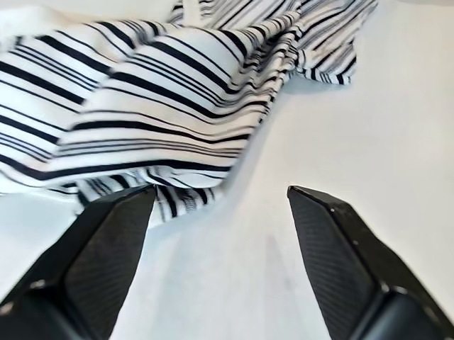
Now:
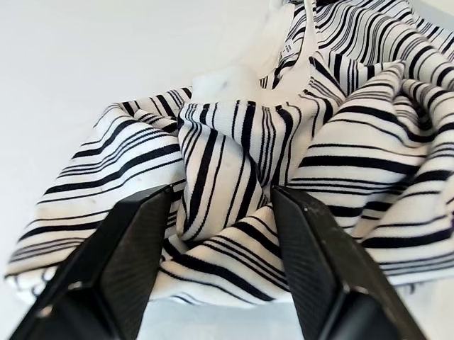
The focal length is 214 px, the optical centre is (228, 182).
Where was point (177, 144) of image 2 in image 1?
moved
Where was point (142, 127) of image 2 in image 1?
moved
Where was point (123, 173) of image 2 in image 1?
moved
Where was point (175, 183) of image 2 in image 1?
moved
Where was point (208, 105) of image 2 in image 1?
moved
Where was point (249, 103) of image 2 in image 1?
moved
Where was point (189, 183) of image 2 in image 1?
moved
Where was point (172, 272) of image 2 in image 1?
moved
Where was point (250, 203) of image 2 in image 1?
moved
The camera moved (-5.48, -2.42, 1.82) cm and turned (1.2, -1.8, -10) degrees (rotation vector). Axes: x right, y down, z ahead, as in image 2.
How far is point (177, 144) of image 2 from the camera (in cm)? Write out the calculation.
Match in image 1: it moved, so can't triangulate
Depth by eye ≈ 10.2 cm
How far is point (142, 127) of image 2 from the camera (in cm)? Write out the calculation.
Match in image 1: it moved, so can't triangulate
Depth by eye ≈ 10.8 cm
